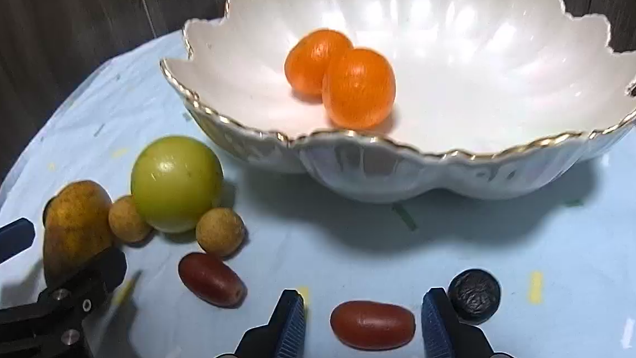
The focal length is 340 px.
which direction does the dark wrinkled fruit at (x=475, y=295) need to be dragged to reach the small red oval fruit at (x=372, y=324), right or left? Left
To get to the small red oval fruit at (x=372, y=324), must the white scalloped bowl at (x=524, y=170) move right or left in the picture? Left
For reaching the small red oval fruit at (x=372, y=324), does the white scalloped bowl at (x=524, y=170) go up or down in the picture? Down
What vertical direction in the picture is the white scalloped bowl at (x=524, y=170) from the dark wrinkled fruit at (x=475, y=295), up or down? Up
